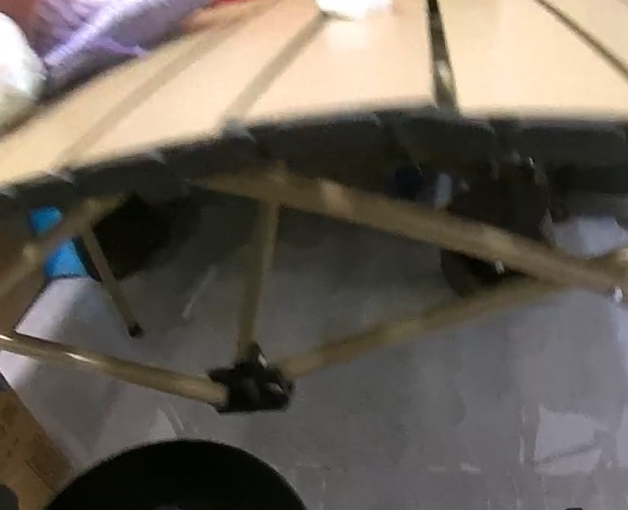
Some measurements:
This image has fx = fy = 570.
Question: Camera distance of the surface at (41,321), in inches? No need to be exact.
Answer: approx. 42 inches

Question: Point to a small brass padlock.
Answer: I'd need a view that shows the small brass padlock, and this one doesn't.

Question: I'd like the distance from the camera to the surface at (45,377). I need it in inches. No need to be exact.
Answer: approx. 36 inches

